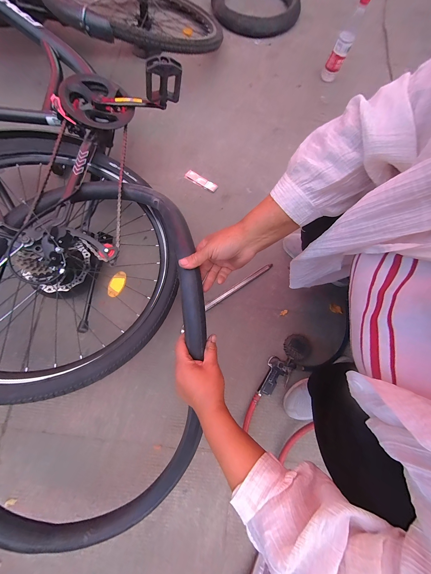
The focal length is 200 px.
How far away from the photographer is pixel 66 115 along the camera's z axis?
0.528m

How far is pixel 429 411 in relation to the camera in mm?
150

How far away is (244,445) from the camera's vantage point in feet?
0.886

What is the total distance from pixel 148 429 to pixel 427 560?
0.557m

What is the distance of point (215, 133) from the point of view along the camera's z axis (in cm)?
81.2

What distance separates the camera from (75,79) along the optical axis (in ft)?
1.801

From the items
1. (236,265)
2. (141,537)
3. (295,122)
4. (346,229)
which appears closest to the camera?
(346,229)

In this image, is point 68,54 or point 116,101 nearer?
point 116,101

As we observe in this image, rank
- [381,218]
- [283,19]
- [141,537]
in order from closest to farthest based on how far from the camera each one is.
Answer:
[381,218], [141,537], [283,19]

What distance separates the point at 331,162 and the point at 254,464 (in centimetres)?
38.5

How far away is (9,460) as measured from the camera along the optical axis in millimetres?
523

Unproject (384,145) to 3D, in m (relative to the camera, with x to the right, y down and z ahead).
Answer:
(0.173, -0.145, 0.208)

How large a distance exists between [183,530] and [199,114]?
4.412 feet

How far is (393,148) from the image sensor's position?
20.6cm

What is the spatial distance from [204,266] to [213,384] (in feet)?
0.660

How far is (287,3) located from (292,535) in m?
1.984

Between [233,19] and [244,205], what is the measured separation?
974 mm

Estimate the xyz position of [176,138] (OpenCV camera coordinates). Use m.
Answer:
(-0.152, -0.577, 0.790)

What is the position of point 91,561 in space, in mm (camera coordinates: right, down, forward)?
(-300, 662, 491)

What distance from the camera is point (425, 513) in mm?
155

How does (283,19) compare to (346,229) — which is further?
(283,19)

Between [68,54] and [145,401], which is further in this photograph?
[68,54]

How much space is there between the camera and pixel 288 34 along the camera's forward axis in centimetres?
95.4
